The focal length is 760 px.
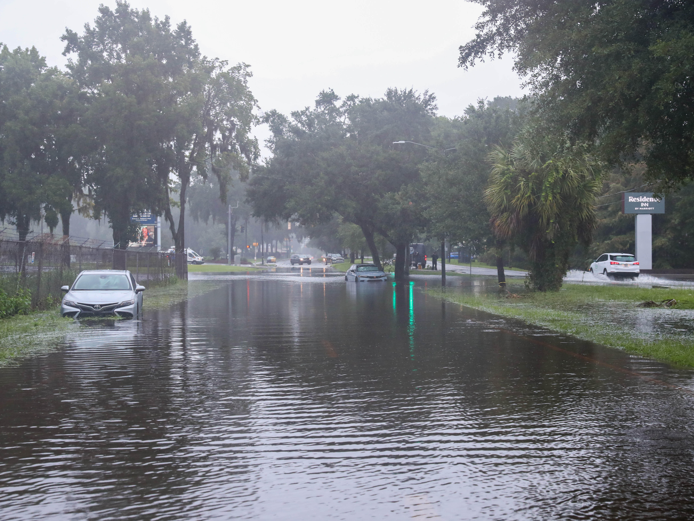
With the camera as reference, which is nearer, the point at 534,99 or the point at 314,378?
the point at 314,378

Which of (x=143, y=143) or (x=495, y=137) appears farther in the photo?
(x=143, y=143)

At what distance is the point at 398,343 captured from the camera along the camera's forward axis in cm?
1482

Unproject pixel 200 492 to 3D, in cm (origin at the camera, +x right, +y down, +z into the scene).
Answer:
(-106, 167, 548)

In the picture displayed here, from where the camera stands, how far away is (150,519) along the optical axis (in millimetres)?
4899

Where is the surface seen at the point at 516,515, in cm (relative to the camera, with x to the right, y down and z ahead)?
(110, 166, 495)

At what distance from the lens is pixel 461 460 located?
6.29 m

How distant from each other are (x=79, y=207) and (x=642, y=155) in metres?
44.1

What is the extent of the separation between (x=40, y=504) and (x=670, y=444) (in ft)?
17.0

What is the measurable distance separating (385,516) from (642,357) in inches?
350

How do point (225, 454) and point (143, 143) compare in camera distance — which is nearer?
point (225, 454)

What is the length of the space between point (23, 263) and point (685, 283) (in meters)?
32.9

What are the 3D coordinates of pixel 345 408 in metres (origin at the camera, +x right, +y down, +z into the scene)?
(-0.02, 1.66, 8.52)

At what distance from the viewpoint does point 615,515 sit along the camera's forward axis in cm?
496

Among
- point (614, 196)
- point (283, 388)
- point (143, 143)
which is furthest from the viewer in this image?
point (614, 196)

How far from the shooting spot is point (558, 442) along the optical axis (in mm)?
6853

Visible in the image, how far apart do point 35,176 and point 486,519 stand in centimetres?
4621

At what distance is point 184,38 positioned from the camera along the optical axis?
49438 mm

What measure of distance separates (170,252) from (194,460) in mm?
41119

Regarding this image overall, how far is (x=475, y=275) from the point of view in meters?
59.9

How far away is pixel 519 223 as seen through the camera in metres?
30.5

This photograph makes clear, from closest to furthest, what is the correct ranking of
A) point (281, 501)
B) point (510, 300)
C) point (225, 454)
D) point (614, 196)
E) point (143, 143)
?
point (281, 501) < point (225, 454) < point (510, 300) < point (143, 143) < point (614, 196)

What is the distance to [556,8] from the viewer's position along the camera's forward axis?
1714 cm
